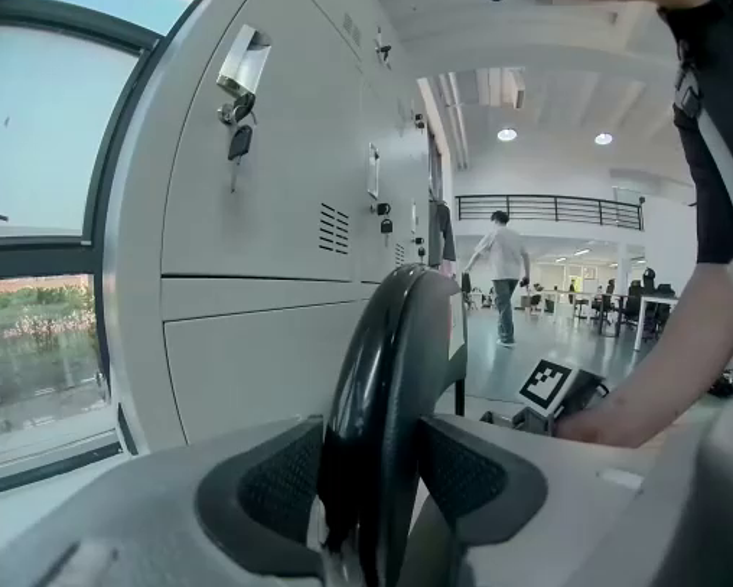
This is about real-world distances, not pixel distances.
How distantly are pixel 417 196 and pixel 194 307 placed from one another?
0.718m

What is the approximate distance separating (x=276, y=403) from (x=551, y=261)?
8036mm

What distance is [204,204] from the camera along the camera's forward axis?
0.441ft

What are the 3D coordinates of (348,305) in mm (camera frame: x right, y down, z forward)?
(-28, 17, 331)

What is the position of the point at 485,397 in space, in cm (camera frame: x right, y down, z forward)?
(76.5, 65.9, 120.1)

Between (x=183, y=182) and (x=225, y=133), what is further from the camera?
(x=225, y=133)

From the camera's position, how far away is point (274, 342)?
8.02 inches

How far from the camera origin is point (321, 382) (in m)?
0.273

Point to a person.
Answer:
(498, 274)

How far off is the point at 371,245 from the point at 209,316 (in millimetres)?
300

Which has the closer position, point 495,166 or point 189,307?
point 189,307

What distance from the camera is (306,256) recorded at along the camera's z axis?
242 millimetres

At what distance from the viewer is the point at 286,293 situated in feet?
0.713

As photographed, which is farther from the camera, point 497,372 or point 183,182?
point 497,372

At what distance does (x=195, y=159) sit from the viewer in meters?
0.122

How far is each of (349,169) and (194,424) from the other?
363mm

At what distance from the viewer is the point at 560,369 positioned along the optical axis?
0.632ft

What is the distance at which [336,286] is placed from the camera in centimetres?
30.1
